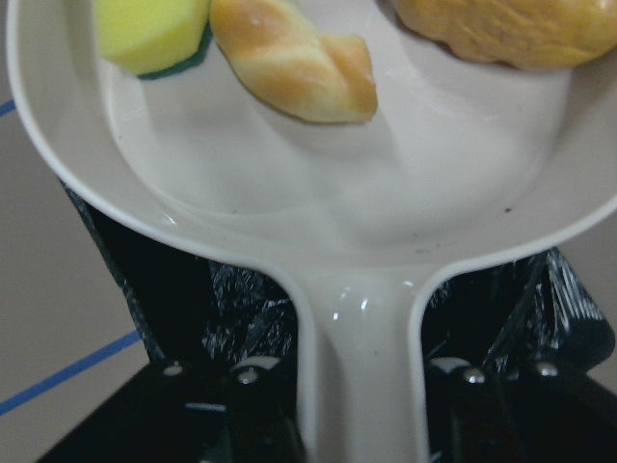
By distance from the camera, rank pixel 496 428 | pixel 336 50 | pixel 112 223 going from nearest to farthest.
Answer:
pixel 496 428, pixel 336 50, pixel 112 223

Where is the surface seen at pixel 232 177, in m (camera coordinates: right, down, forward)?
(-0.035, -0.023, 0.195)

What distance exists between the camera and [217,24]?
0.584ft

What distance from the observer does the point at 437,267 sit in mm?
132

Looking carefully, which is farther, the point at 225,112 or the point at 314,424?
the point at 225,112

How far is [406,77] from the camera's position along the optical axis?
20.2 cm

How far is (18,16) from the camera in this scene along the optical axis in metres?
0.156

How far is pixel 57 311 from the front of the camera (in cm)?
37.7

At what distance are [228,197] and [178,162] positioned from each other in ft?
0.090

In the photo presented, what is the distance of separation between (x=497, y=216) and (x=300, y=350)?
110 millimetres

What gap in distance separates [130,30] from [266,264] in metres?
0.118

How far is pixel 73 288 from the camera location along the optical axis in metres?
0.380

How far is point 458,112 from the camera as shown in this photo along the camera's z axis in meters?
0.200

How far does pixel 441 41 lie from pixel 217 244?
0.134m

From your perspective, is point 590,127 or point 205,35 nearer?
point 590,127

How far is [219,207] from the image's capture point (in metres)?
0.192

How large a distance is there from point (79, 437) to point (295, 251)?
0.106m

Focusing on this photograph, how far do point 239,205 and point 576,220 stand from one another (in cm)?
12.7

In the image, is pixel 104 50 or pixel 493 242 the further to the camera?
pixel 104 50

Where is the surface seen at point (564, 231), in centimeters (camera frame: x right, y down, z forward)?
(8.0, 0.0, 14.1)

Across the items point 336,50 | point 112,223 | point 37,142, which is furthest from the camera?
point 112,223

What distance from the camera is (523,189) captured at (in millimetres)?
185

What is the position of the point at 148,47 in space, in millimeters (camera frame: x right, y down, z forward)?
(-67, -75, 183)
